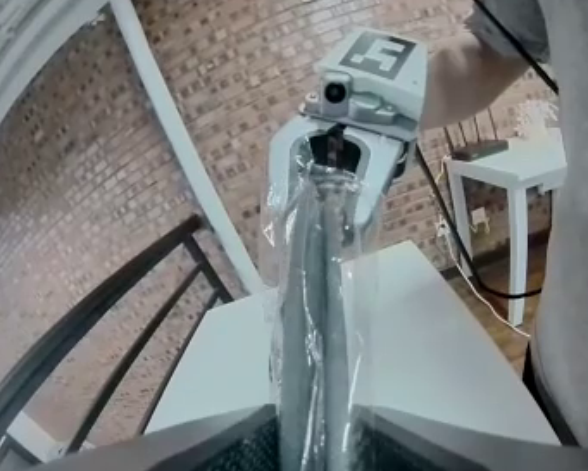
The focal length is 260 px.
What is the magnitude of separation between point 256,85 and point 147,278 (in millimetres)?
1377

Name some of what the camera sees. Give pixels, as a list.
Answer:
- footwear (314,357)

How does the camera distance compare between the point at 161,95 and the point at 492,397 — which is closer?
the point at 492,397

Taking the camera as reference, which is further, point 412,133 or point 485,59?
point 485,59

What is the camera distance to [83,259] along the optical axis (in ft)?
5.366

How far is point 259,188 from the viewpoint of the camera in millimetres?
1420

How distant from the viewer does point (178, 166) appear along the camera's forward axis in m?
1.391

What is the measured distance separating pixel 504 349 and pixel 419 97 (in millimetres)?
1273

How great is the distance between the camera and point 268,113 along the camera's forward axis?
129.1 centimetres

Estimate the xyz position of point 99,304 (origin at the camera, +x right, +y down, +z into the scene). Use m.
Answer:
(-0.598, 0.191, 0.677)

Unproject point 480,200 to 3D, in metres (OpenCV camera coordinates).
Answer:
(1.072, -0.233, 1.322)

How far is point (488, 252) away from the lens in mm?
1405

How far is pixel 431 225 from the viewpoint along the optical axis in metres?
1.410

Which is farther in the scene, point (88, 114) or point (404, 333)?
point (88, 114)

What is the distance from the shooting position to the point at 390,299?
1.485 ft

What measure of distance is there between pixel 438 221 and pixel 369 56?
1.431m

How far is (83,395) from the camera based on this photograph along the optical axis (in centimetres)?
229.0

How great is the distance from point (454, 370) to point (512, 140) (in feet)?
4.837
